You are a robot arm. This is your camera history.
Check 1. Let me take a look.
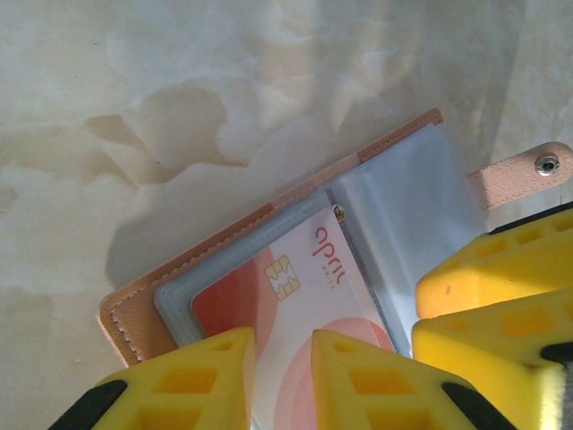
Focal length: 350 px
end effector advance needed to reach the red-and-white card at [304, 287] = 18 millimeters
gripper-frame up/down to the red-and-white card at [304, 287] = 6 millimeters up
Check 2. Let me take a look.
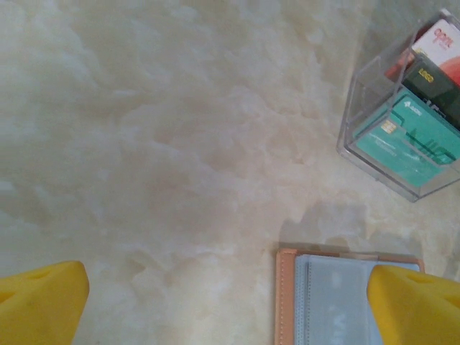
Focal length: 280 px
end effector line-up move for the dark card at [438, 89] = 181 millimeters to the right, then 33 millimeters up
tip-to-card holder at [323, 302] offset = 67 millimeters to the right, then 93 millimeters down, then 67 millimeters forward
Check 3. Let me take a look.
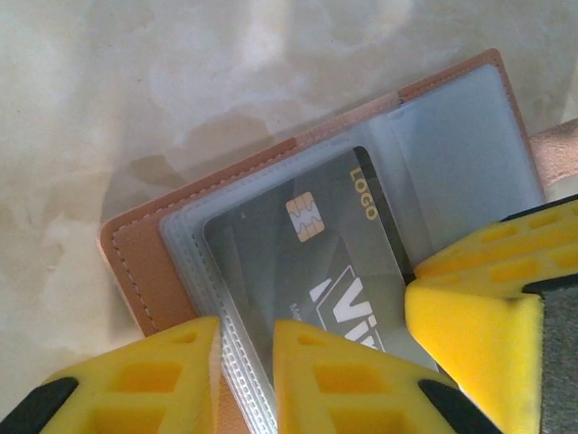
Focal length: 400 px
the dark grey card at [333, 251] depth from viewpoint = 106 millimeters
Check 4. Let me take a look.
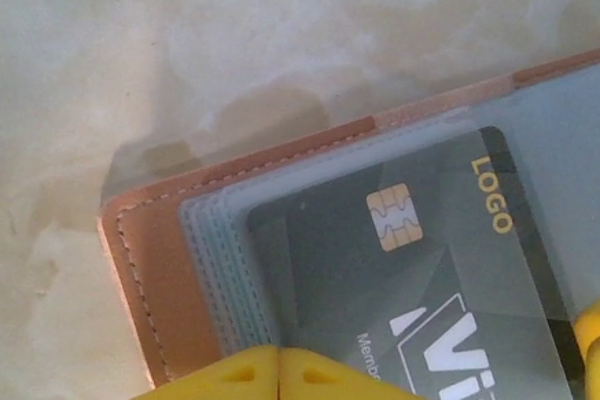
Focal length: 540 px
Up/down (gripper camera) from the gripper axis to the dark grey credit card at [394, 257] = up
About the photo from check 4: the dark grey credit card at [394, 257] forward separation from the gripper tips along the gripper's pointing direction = 14 millimeters
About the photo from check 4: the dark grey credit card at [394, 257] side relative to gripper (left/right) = right
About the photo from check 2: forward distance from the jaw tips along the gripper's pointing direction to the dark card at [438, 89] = 179 millimeters
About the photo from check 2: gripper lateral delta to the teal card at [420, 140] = 167 millimeters to the right
